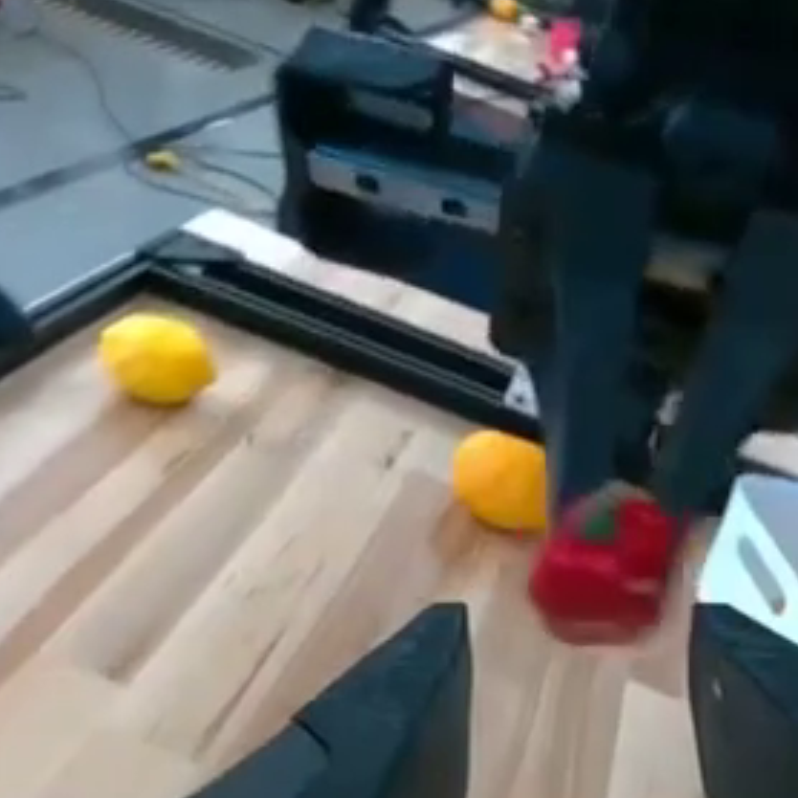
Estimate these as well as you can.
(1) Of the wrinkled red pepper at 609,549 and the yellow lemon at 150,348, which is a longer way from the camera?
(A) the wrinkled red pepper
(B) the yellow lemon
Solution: (B)
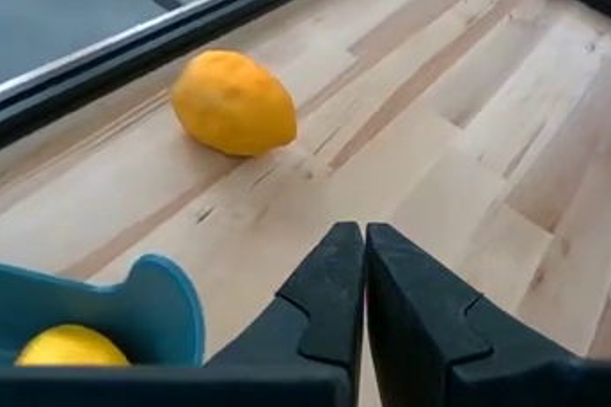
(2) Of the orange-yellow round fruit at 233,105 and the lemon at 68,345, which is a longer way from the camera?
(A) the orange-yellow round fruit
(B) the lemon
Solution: (A)
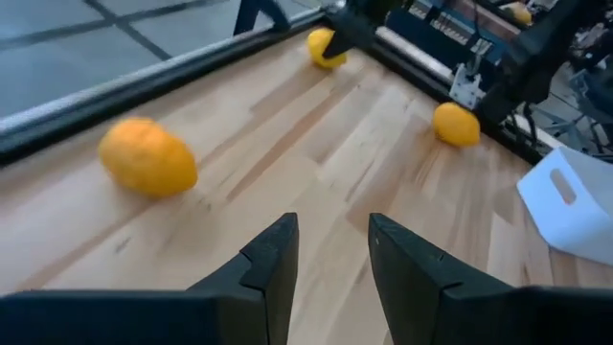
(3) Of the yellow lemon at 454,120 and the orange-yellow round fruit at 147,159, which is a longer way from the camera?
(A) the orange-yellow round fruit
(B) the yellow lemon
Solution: (B)
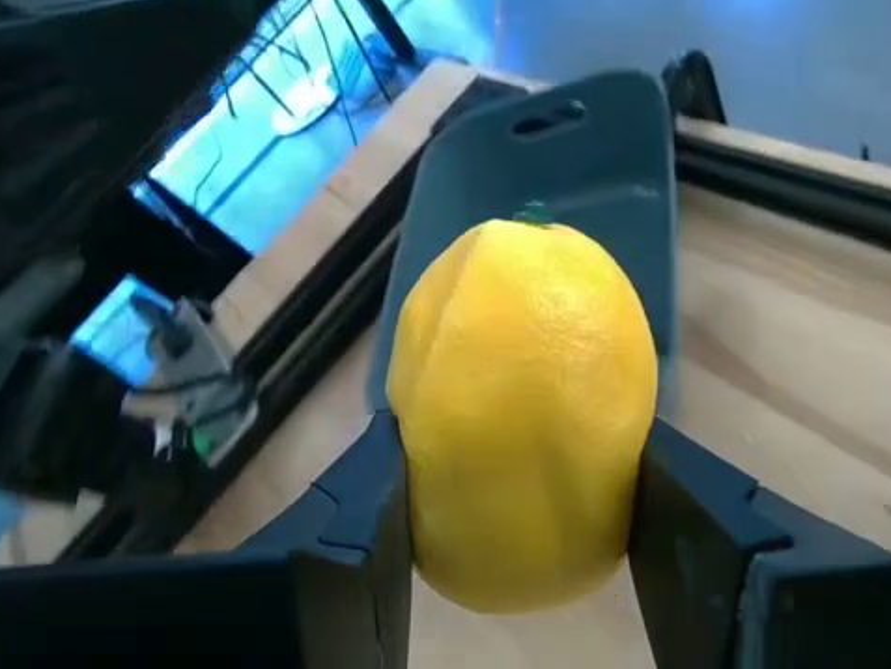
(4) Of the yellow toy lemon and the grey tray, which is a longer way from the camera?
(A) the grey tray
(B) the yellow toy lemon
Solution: (A)
